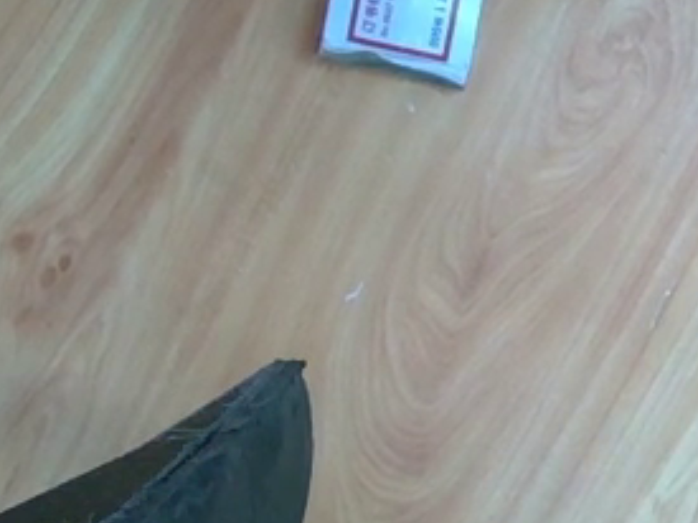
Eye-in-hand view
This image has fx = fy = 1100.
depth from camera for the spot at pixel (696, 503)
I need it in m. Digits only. 0.32
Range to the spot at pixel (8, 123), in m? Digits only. 0.30
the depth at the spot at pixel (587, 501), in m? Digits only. 0.31
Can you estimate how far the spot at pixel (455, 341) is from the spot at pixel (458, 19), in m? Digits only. 0.09
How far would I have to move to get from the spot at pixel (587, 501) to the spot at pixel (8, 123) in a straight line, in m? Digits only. 0.19
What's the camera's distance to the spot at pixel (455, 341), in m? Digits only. 0.31
